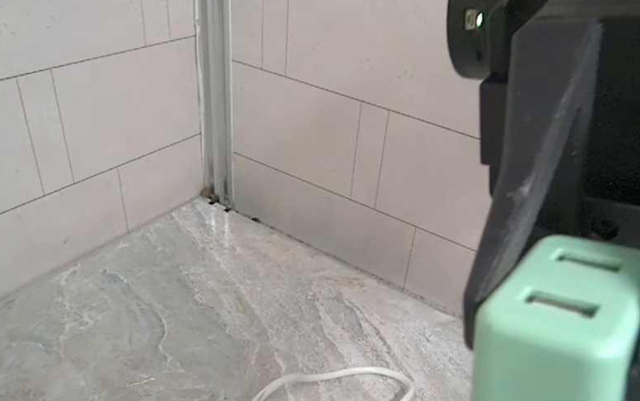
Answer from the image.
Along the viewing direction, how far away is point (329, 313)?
Around 588 millimeters.
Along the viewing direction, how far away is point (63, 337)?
Around 529 millimeters.
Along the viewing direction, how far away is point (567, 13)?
Around 142 millimeters.
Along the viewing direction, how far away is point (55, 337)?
Around 529 millimeters.
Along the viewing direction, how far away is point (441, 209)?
Around 653 millimeters.
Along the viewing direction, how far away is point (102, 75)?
Around 623 millimeters.
